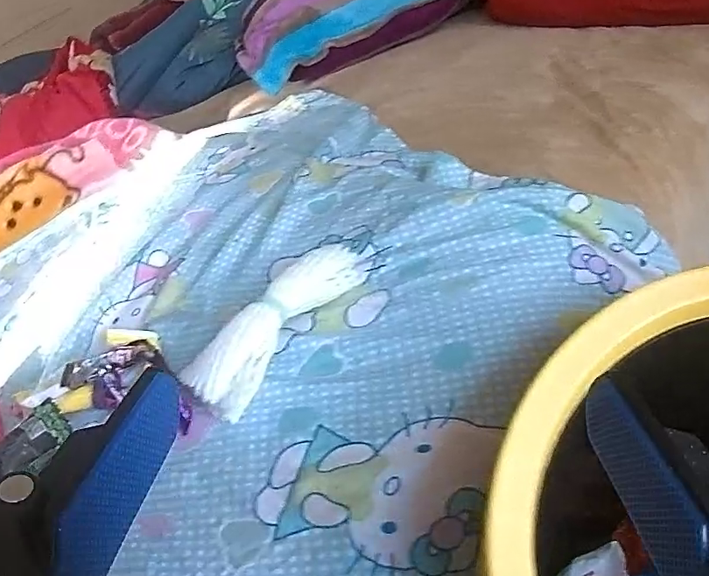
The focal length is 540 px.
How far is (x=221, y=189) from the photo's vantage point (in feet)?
1.70

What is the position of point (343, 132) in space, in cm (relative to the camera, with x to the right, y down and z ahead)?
(-1.3, -16.5, 55.8)

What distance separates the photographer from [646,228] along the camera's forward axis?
0.36m

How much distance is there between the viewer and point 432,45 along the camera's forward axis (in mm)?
761

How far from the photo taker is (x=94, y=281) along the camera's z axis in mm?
469

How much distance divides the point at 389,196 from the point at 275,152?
192 millimetres

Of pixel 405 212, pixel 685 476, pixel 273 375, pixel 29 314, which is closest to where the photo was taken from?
pixel 685 476

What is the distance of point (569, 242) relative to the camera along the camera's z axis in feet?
1.10

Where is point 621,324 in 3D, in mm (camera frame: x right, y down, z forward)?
(127, 20, 235)

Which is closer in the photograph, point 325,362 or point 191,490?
point 191,490

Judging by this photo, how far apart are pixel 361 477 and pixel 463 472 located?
5.0 cm

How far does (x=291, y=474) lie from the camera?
0.866 feet

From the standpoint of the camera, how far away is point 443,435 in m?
0.26

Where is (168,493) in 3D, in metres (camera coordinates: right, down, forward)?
(-0.104, 0.116, 0.273)

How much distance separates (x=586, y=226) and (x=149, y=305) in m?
0.34

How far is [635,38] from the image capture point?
0.60 meters

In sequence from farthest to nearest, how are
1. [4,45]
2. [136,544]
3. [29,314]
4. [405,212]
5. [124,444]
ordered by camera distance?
1. [4,45]
2. [29,314]
3. [405,212]
4. [136,544]
5. [124,444]

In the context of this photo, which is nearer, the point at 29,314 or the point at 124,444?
the point at 124,444

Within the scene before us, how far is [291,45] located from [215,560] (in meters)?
0.68

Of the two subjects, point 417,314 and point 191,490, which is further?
point 417,314

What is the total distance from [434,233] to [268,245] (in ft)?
0.45

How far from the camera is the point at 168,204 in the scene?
20.95 inches

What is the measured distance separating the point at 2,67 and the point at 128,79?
993mm
